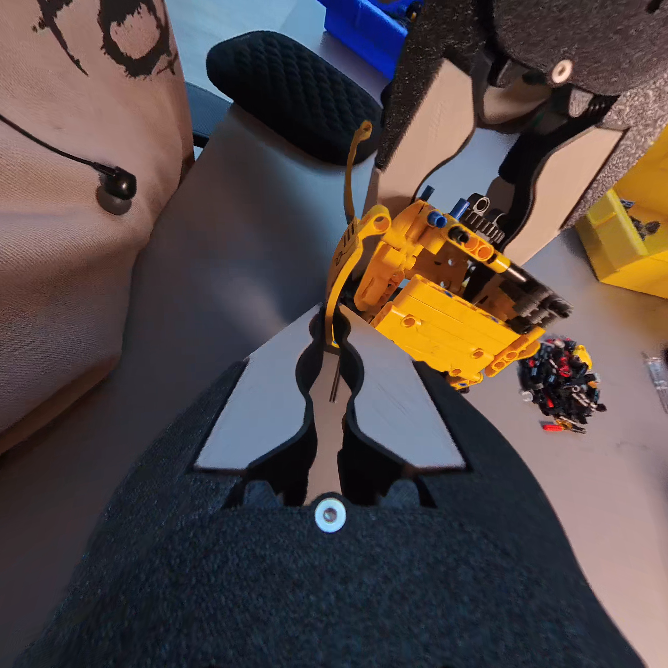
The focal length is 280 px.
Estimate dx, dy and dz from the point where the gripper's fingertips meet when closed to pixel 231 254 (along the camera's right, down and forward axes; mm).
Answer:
(-75, -43, 50)

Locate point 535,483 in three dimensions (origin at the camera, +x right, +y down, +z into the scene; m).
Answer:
(0.044, 0.032, 0.061)

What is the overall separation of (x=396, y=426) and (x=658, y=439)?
1.126ft

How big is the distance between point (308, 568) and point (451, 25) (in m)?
0.15

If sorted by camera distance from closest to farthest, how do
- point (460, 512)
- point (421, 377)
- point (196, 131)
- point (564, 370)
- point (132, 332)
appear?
point (460, 512) < point (421, 377) < point (132, 332) < point (564, 370) < point (196, 131)

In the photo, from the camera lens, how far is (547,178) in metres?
0.12

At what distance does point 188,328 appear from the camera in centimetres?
17.4

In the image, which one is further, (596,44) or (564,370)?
(564,370)

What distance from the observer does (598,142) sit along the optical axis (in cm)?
11.1

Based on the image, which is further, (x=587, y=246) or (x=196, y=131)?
(x=587, y=246)

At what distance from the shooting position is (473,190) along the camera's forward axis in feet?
1.09

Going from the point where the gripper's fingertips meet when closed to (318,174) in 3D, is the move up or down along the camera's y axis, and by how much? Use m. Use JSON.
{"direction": "up", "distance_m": 0.135}

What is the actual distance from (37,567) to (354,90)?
1.429ft

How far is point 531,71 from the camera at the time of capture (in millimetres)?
104

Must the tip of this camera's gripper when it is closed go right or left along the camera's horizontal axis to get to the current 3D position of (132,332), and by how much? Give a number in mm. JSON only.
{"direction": "left", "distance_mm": 118}

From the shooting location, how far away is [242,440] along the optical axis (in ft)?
0.23

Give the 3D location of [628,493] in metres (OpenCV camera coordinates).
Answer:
(0.234, 0.127, 0.222)

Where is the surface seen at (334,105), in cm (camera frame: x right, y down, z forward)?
(0.1, -23.2, 28.4)

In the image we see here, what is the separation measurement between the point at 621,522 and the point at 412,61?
12.73 inches

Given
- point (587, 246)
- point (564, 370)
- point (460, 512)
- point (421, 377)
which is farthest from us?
point (587, 246)

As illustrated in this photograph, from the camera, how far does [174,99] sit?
19.5 centimetres

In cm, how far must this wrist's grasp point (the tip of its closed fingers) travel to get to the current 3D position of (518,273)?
8.7

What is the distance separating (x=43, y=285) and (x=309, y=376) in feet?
0.35

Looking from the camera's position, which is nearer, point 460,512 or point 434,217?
point 460,512

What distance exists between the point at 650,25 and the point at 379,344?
130 millimetres

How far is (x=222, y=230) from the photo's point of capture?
0.686 feet

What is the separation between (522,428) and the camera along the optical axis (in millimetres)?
218
